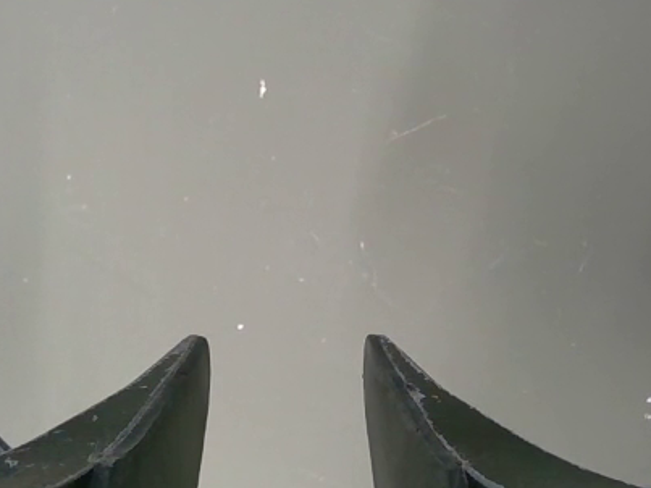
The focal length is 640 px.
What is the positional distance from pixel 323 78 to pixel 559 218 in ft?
0.34

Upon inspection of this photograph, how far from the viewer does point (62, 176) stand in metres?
0.37

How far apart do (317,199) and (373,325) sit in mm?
55

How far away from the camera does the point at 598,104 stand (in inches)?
7.47

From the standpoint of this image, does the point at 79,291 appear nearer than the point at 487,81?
No

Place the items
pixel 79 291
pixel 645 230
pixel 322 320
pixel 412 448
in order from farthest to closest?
pixel 79 291
pixel 322 320
pixel 645 230
pixel 412 448

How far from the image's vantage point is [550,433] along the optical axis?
0.692ft

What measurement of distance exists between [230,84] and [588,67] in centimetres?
14.8

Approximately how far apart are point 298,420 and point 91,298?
16.0cm

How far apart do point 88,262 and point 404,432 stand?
30.5cm

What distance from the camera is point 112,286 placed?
0.35 metres

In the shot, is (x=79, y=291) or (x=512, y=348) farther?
(x=79, y=291)

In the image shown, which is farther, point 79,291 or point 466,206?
point 79,291

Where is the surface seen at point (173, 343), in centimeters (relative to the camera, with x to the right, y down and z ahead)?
(-7.9, 5.2, 32.5)

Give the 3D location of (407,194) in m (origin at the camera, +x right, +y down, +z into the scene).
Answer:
(0.030, -0.018, 0.232)

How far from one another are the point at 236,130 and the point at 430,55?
9.6 cm

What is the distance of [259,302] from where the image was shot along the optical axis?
283 mm

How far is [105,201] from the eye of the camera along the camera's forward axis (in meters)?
0.34

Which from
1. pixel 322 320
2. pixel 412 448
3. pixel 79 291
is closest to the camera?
pixel 412 448

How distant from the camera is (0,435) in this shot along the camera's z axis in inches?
18.44

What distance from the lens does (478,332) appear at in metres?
0.22

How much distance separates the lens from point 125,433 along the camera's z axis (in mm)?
88

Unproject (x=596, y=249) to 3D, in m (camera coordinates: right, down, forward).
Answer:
(0.082, 0.002, 0.195)
